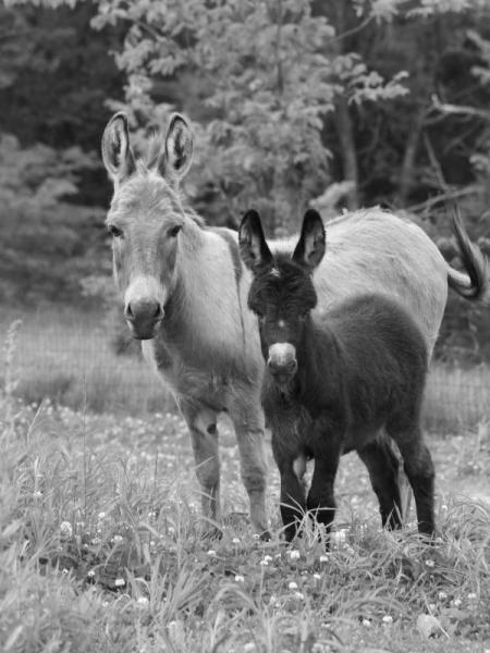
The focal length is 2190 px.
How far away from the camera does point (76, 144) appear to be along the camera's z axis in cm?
4241

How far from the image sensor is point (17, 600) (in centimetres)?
657

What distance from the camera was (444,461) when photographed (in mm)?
16719

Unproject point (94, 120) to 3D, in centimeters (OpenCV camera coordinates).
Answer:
(-287, -392, 4162)

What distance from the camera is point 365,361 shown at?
9555 mm

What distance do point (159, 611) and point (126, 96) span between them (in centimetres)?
1482

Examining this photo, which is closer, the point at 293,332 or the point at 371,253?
the point at 293,332

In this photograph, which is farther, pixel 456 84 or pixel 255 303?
pixel 456 84

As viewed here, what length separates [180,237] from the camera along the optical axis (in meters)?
10.4

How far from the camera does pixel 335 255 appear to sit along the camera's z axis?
464 inches

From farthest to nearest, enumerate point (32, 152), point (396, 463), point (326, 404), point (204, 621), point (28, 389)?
point (32, 152)
point (28, 389)
point (396, 463)
point (326, 404)
point (204, 621)

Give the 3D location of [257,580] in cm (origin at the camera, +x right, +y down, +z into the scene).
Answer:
(5, 95, 820)

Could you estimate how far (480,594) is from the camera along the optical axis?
8.52 metres

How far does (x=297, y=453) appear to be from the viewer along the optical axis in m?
8.88

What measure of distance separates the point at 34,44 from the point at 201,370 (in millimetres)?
29136

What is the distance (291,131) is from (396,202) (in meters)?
3.83

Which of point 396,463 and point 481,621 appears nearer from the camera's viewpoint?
point 481,621

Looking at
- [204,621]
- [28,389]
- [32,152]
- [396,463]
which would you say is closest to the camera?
[204,621]

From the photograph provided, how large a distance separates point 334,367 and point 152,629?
7.32 feet

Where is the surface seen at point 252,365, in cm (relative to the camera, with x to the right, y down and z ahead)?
(3, 18, 1030)

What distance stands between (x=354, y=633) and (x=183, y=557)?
1141 mm

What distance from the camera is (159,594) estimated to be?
764 cm

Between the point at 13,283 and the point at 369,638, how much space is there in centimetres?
2882
